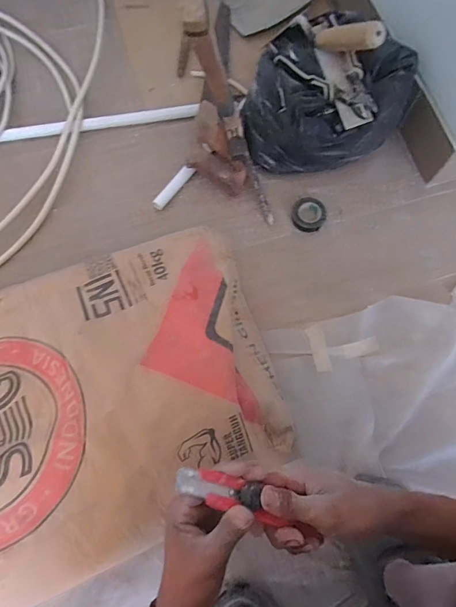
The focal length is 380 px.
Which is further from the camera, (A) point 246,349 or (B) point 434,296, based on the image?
(B) point 434,296

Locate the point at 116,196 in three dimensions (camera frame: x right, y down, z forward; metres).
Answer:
(-0.199, -0.192, 0.676)

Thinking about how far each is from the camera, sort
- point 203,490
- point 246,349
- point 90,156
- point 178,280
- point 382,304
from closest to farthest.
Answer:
point 203,490 < point 178,280 < point 246,349 < point 382,304 < point 90,156

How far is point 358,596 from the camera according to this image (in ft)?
1.623

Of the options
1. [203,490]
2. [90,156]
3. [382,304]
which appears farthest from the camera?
[90,156]

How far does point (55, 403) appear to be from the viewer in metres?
0.425

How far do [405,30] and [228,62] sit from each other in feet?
1.029

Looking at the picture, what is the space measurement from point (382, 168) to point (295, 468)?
0.554 meters

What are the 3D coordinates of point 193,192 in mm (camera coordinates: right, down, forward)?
(-61, -199, 677)

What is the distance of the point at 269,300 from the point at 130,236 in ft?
0.876

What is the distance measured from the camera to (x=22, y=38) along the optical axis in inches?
30.24

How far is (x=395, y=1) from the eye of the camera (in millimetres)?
599

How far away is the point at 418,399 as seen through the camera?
1.843ft

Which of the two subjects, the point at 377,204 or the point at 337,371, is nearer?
the point at 337,371

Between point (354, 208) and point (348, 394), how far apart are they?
0.319 metres

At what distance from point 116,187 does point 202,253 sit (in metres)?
0.275

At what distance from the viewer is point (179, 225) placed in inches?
26.07

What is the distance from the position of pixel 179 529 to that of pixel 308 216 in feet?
1.636

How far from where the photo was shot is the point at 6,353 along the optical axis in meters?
0.458

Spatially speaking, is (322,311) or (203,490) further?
(322,311)

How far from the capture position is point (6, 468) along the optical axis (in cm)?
39.0

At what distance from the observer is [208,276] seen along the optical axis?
1.632 ft

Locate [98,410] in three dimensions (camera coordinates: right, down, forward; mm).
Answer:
(-141, 117, 413)
